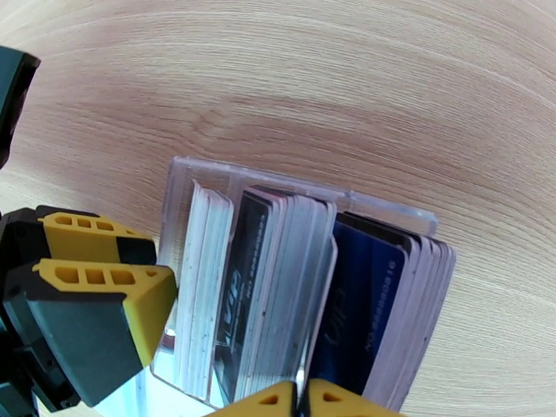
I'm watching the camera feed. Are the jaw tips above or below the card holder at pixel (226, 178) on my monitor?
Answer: below
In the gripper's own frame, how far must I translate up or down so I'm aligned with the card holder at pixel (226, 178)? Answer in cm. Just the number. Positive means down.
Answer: -3.9
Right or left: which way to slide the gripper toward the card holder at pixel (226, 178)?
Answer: left
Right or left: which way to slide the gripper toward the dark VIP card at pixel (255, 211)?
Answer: left
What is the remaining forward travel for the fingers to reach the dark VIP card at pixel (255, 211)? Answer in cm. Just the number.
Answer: 3.7
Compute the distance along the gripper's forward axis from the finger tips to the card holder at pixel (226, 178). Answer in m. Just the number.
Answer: 0.095
